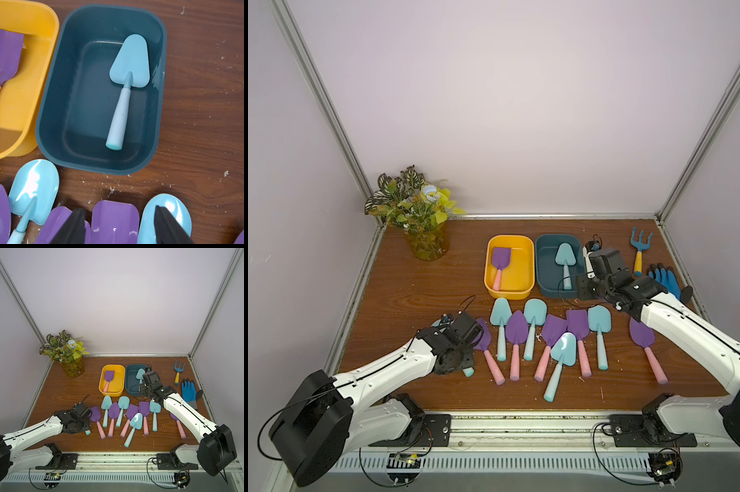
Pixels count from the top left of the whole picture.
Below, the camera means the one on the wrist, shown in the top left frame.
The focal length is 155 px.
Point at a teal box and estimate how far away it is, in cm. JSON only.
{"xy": [73, 62], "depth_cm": 28.7}
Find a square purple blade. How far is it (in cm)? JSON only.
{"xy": [113, 229], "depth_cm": 22.8}
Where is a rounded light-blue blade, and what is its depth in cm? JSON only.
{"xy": [179, 213], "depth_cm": 23.0}
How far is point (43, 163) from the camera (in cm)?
25.1
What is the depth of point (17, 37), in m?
0.291
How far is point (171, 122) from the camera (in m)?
0.282
